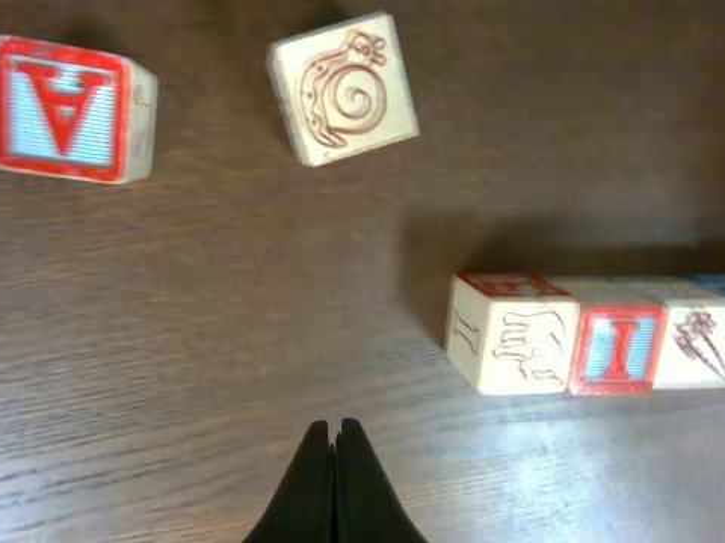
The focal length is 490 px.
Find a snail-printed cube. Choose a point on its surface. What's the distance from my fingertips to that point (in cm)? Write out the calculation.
Where the fingertips would meet: at (333, 445), depth: about 9.5 cm
Snail-printed cube: at (336, 67), depth: about 12.0 cm
Forward = object depth - fingertip depth = 12.0 - 9.5 = 2.5 cm
Right of the fingertips: about 0.0 cm
Down from the fingertips: about -8.4 cm
Straight-line distance = sqrt(forward^2 + right^2 + down^2) = sqrt(2.5^2 + 0.0^2 + (-8.4)^2) = 8.8 cm
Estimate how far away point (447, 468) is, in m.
0.193
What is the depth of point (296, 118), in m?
0.123
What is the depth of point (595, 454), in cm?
20.3
